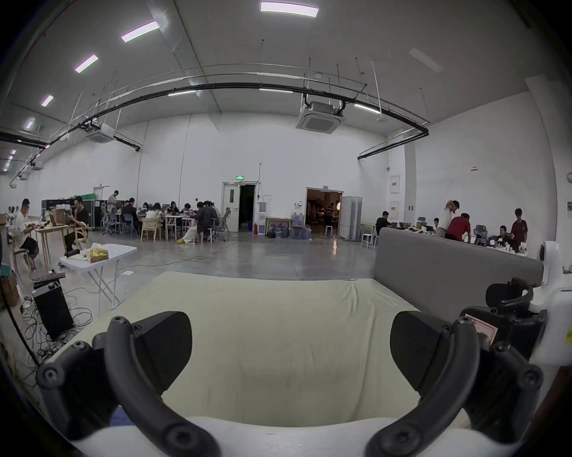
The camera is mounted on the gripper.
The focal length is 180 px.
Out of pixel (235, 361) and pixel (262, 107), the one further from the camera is pixel (262, 107).
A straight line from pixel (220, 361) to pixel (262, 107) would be 792.0 cm long.
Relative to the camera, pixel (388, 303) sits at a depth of 104.5 cm.
